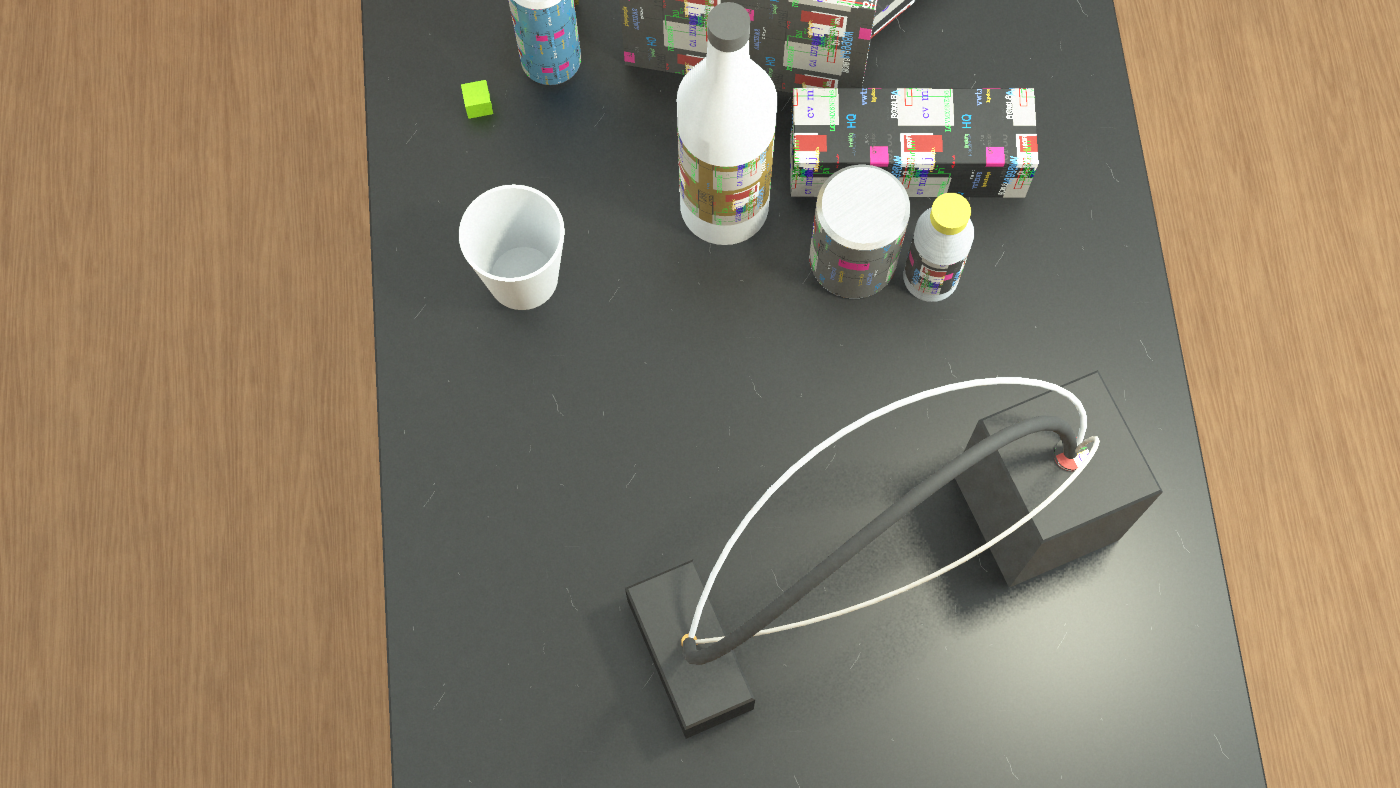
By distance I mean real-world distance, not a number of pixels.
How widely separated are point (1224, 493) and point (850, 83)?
860 mm

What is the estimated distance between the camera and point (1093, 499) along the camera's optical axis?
1.28 meters

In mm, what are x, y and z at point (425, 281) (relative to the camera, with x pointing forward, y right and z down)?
(1495, -231, -95)

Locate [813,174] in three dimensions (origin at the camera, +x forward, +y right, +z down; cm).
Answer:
(147.7, 9.5, -18.3)

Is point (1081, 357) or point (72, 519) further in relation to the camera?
point (72, 519)

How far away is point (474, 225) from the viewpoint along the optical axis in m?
1.43

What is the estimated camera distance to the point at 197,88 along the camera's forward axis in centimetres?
228.3

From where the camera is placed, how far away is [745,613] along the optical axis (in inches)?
55.22

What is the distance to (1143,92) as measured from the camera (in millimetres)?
2276

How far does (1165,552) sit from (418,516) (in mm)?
600

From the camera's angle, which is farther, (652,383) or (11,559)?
(11,559)

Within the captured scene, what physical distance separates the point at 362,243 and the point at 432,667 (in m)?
0.94

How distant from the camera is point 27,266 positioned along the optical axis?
220.4cm

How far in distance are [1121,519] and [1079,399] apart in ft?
0.32

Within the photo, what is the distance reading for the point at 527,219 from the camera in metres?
1.46

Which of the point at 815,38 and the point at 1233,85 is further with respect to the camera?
the point at 1233,85

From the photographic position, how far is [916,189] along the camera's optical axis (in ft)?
4.93
